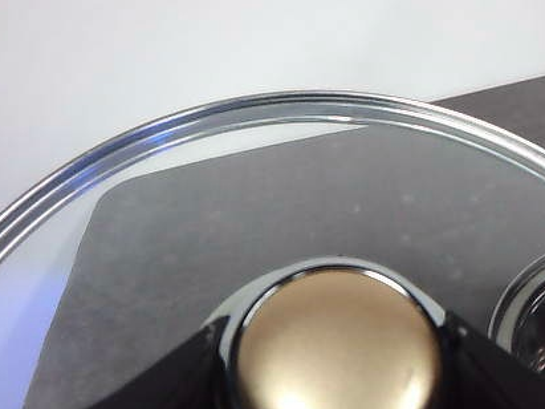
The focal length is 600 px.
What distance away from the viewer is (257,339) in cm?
10.4

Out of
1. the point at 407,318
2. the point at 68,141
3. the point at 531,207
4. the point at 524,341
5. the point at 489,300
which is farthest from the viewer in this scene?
the point at 68,141

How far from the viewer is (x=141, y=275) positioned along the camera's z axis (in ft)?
2.44

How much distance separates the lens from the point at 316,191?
2.566ft

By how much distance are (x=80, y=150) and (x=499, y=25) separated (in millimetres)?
600

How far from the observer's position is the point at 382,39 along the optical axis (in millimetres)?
794

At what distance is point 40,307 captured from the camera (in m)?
0.80

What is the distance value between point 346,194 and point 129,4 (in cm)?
35.0

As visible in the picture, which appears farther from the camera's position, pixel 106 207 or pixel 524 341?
pixel 106 207

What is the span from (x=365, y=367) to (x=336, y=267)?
0.02 metres

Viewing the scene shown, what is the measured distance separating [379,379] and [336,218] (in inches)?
25.01

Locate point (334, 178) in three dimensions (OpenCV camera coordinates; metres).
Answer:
(0.082, -0.034, 0.792)

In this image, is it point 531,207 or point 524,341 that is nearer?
point 524,341

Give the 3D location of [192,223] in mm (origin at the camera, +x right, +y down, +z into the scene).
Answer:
(-103, 25, 799)

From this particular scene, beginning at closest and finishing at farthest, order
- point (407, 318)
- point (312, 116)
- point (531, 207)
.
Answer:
1. point (407, 318)
2. point (312, 116)
3. point (531, 207)

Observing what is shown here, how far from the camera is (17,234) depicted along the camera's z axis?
6.78 inches

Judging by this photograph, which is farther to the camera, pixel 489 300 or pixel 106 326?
pixel 106 326

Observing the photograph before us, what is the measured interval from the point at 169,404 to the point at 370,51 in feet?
2.50

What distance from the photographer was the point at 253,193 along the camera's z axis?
815 mm

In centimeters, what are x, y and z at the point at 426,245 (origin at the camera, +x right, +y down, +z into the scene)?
(17.1, 4.5, 65.5)

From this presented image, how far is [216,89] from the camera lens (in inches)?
32.77

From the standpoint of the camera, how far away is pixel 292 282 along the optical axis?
10.9 cm

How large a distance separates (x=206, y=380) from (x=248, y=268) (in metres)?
0.60
